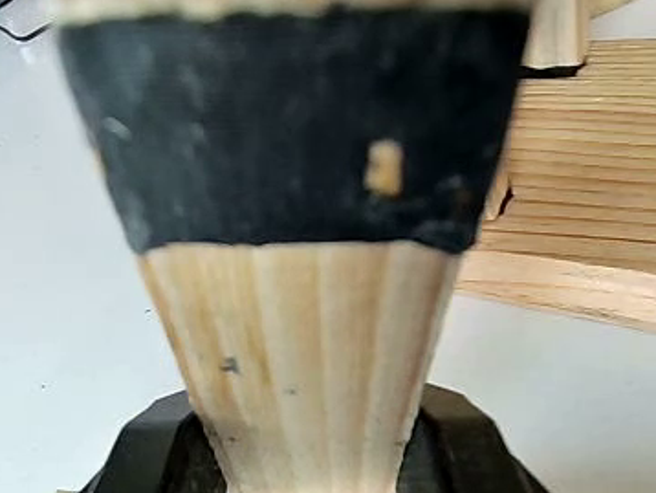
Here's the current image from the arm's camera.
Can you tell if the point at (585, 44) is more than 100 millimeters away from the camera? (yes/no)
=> yes
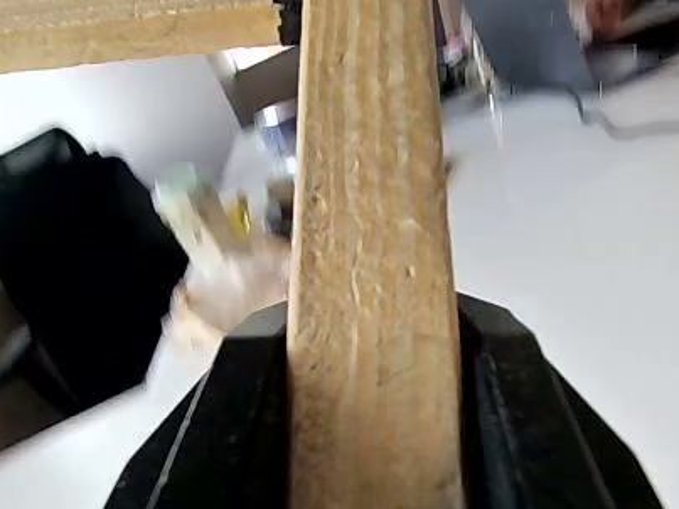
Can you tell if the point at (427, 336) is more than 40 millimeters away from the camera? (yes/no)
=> yes
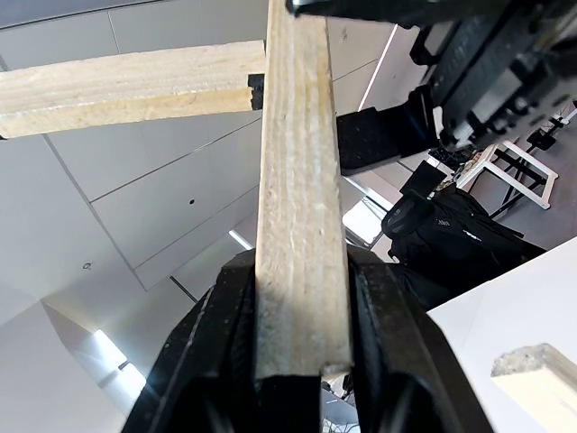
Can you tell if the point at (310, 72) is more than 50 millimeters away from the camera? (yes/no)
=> yes
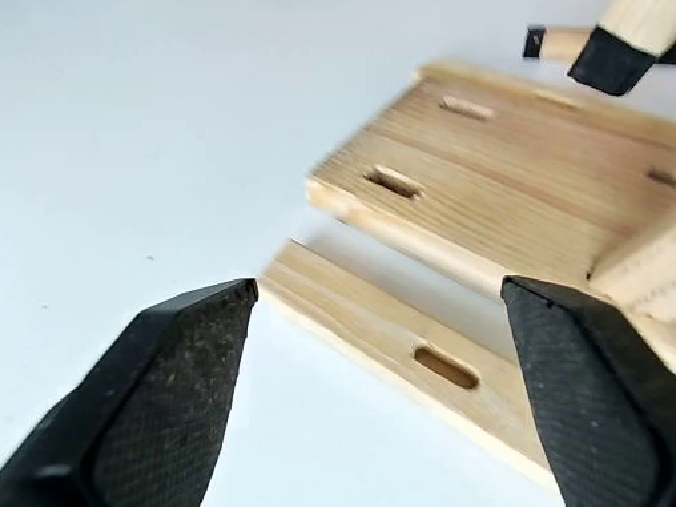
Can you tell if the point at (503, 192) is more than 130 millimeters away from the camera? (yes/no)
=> yes
